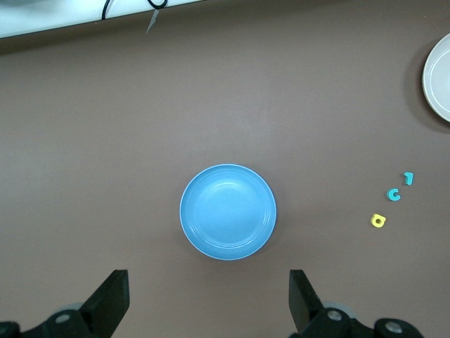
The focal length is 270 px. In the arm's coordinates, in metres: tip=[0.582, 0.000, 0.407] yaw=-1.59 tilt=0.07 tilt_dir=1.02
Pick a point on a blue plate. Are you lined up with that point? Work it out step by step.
Blue plate: at (227, 205)
Going straight down, the gripper lands at: (235, 191)
Error right in the picture ≈ -0.017 m
Error up in the picture ≈ -0.029 m
Picture right, in the arm's axes = (cos(yaw), sin(yaw)) = (cos(-1.59), sin(-1.59)) = (-0.019, -1.000)
Picture up, in the arm's axes = (-sin(yaw), cos(yaw)) = (1.000, -0.019)
Move = error right * picture right + error up * picture up = -0.017 * (-0.019, -1.000) + (-0.029) * (1.000, -0.019) = (-0.029, 0.018) m
Goal = tip + move = (0.582, 0.000) + (-0.029, 0.018) = (0.553, 0.018) m
Length of the move = sqrt((-0.029)^2 + 0.018^2) = 0.034 m
Lined up (within 0.02 m)? 0.034 >= 0.02, so no
